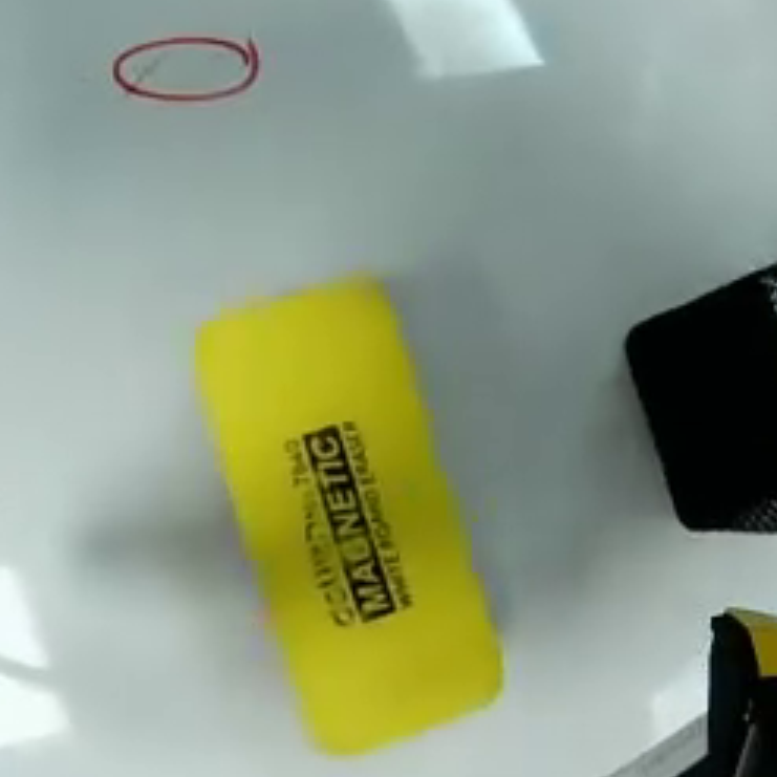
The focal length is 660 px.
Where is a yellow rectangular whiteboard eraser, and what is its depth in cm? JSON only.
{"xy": [353, 526], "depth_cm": 14.6}
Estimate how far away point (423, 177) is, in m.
0.200
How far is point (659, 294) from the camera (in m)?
0.207
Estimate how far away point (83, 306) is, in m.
0.172
